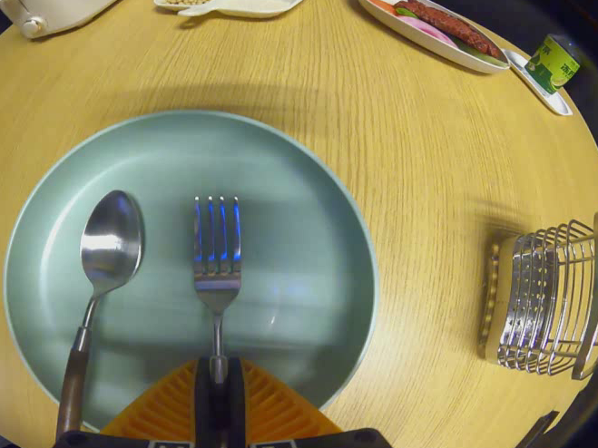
Question: How far from the camera would you say the spoon near [108, 251] is, in cm? A rough figure will do. Don't use digits.
Answer: fourteen centimetres

Question: How far from the camera would you say the steel fork near [217, 259] is, in cm? A rough figure will do. Don't use digits.
Answer: fifteen centimetres

Question: How far from the camera would you say the round matte plate near [325, 210] is, in cm? A rough figure will do. Don't use digits.
Answer: sixteen centimetres

Question: How far from the camera would you say point [323, 113] is, in cm? A rough figure will do. Don't use digits.
Answer: twenty centimetres

Question: How far from the camera would you say point [118, 285] is, in cm? A rough figure will do. Don't use digits.
Answer: fourteen centimetres

Question: How far from the camera would you say point [7, 211] is, in cm? A rough figure will do. Don't use digits.
Answer: fourteen centimetres

Question: Between point [310, 295] and point [67, 46], which is nearer the lens?
Answer: point [310, 295]

Question: the depth at point [432, 434], in cm? A rough figure will do. Don't use digits.
Answer: fifteen centimetres

